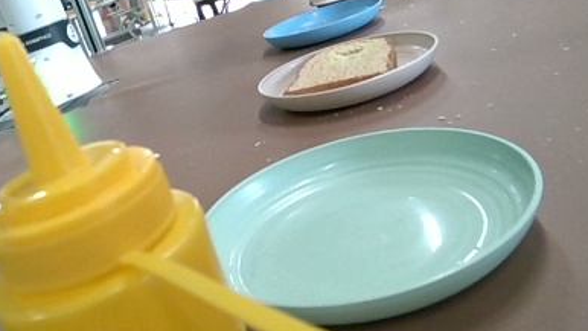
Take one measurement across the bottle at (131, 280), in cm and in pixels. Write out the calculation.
Actual span ≈ 4.3 cm
Endpoints: (5, 329), (213, 250)
Apparent span = √((213 - 5)² + (329 - 250)²) = 222 px
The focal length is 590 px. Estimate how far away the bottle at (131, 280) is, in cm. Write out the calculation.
Distance = focal length · actual span / apparent span = 590 · 4.3 / 222 = 11.4 cm
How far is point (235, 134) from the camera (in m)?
0.62
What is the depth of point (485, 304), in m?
0.27
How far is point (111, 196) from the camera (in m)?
0.11
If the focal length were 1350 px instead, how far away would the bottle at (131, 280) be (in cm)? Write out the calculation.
Distance = focal length · actual span / apparent span = 1350 · 4.3 / 222 = 26.1 cm
